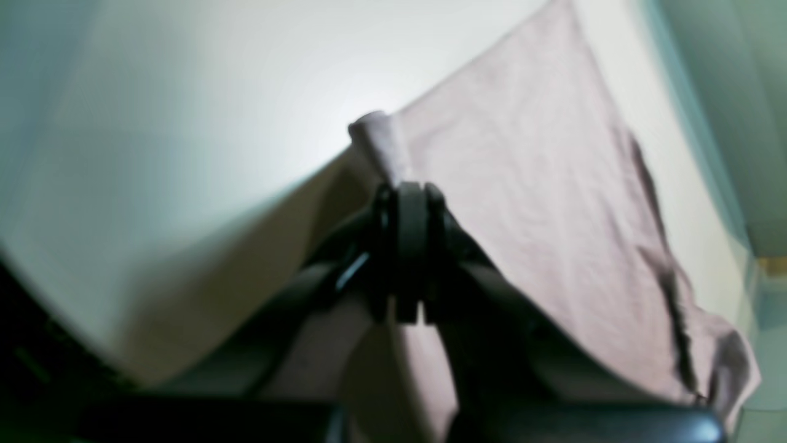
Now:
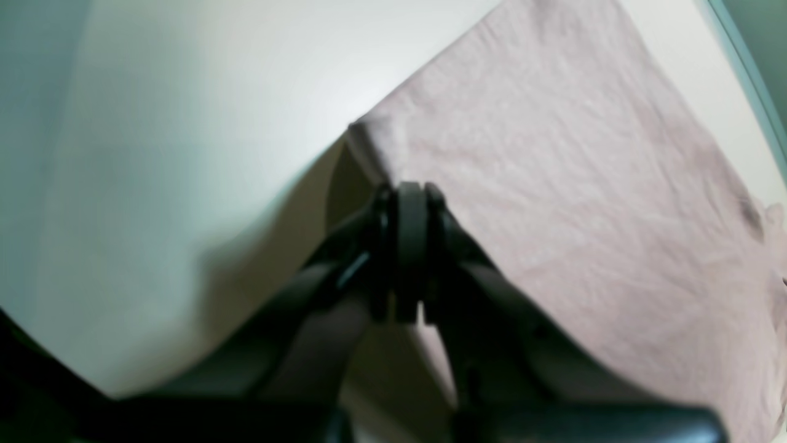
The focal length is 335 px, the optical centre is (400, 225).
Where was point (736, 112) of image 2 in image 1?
[668, 154]
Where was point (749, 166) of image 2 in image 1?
[677, 201]
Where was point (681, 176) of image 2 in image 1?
[616, 201]
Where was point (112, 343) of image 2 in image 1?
[80, 274]
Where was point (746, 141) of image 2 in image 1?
[675, 179]
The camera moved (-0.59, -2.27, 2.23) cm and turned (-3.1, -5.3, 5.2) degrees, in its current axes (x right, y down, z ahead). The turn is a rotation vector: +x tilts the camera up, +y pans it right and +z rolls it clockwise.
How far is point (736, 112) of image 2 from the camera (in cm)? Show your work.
Match in image 1: (668, 154)
Lens distortion: too large to triangulate
Depth: about 43.3 cm
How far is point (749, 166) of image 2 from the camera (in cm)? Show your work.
Match in image 1: (677, 201)
Lens distortion: too large to triangulate
Depth: about 42.6 cm
